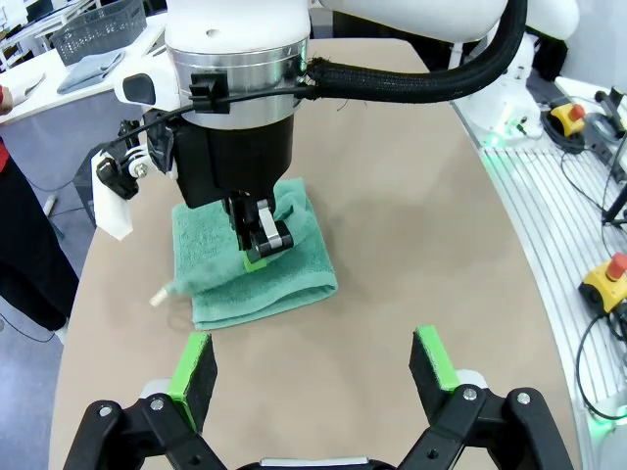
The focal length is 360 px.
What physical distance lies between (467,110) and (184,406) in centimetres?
90.0

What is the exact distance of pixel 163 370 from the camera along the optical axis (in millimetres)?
344

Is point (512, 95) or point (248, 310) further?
point (512, 95)

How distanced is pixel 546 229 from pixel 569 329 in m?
0.21

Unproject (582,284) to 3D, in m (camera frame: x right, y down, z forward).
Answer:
(0.491, 0.078, 0.512)

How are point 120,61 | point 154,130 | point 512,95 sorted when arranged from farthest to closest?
point 120,61 → point 512,95 → point 154,130

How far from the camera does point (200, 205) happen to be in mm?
238

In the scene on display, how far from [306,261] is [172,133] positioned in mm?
235

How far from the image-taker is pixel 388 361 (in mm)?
346

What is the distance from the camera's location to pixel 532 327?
35.5cm

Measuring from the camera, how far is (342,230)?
1.457 ft

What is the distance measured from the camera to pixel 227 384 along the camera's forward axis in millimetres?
337

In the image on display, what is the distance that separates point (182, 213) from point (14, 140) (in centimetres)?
313.3

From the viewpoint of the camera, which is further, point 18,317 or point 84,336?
point 18,317

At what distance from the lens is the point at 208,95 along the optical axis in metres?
0.16

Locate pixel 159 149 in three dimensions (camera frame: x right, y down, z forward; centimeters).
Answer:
(-9.4, -5.7, 19.9)

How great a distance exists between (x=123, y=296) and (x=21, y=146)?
294.0 centimetres

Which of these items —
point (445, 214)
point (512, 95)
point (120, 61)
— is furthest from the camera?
point (120, 61)

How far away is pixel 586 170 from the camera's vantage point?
2.327 ft

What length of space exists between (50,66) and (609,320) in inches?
69.81

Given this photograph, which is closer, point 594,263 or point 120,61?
point 594,263

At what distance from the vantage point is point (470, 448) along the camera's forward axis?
286 mm

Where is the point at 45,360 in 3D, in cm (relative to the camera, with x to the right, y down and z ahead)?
(-119.5, 53.2, 120.6)
